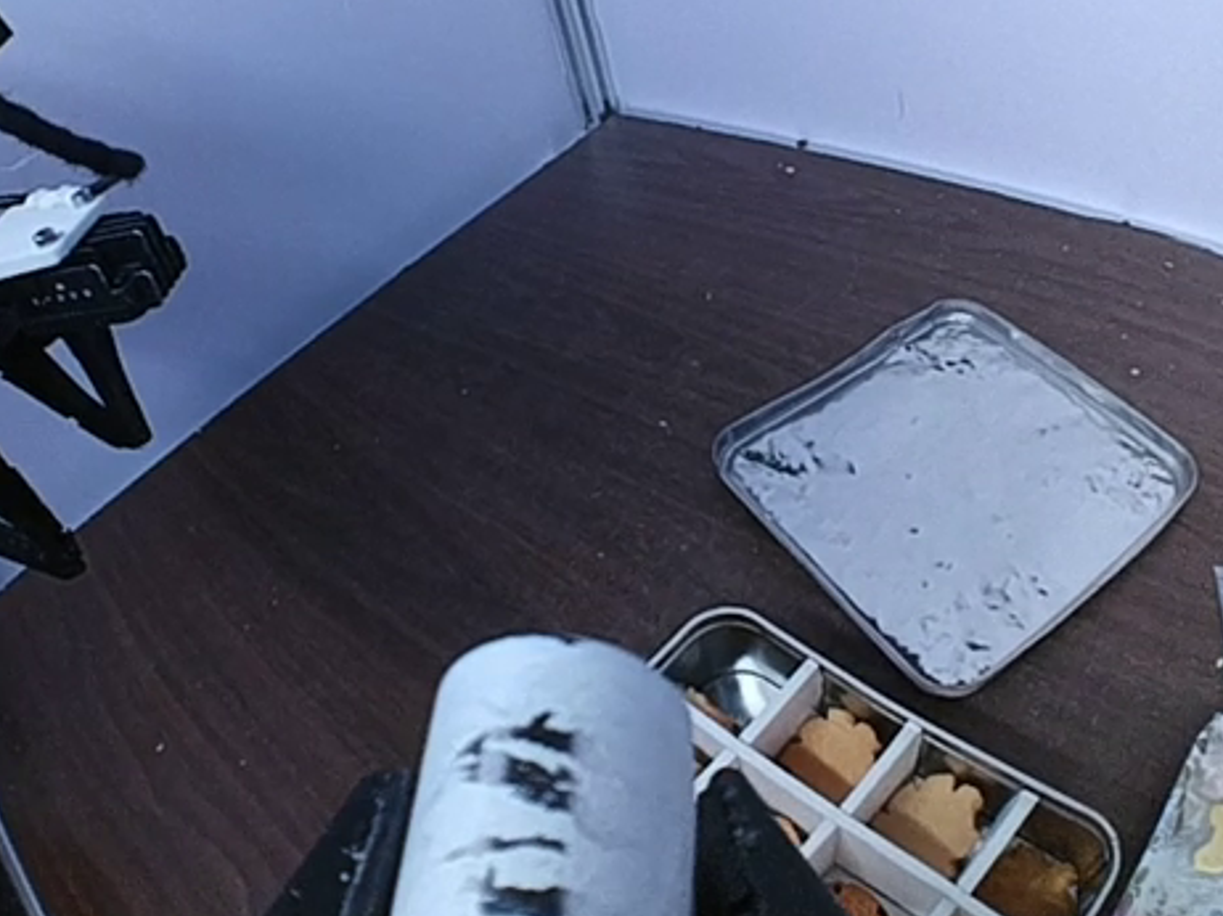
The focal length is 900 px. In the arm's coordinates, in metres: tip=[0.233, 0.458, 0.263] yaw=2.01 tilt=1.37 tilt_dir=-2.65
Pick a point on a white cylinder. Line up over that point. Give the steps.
White cylinder: pixel (546, 853)
Going straight down, the gripper lands at: (554, 810)
Error right in the picture ≈ 0.008 m
Error up in the picture ≈ -0.018 m
Picture right, in the arm's axes = (cos(yaw), sin(yaw)) = (cos(2.01), sin(2.01)) = (-0.425, 0.905)
Picture up, in the arm's axes = (-sin(yaw), cos(yaw)) = (-0.905, -0.425)
Move = error right × picture right + error up × picture up = 0.008 × (-0.425, 0.905) + (-0.018) × (-0.905, -0.425) = (0.013, 0.015) m
New position = tip + move = (0.233, 0.458) + (0.013, 0.015) = (0.246, 0.473) m
Length of the move = √(0.013² + 0.015²) = 0.01985 m
Lined up before the move (within 0.02 m)? 0.01985 < 0.02, so yes
